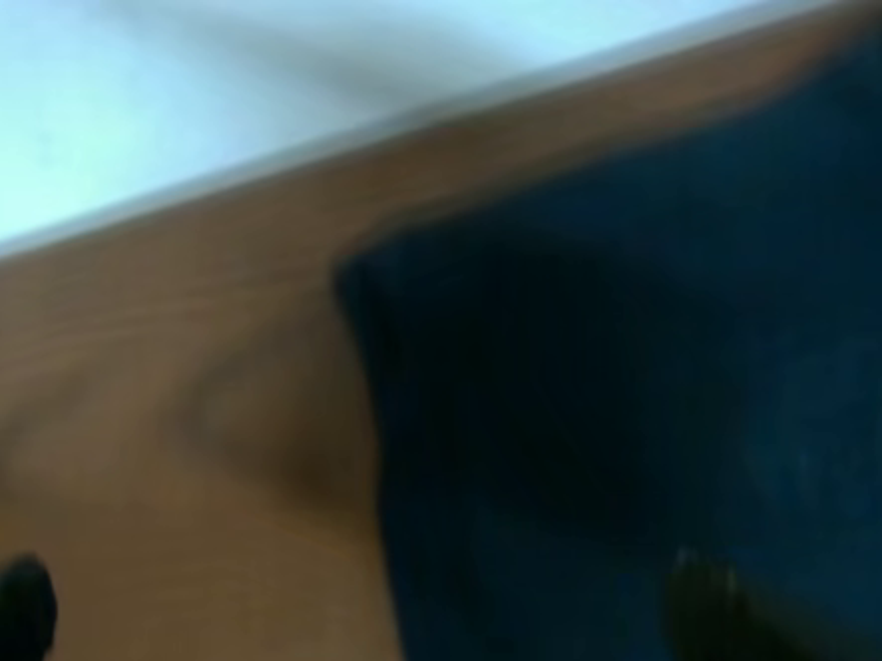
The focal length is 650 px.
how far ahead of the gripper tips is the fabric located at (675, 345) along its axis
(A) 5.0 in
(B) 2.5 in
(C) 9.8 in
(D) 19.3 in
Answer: (A)
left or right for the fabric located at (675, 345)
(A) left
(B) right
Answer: (B)
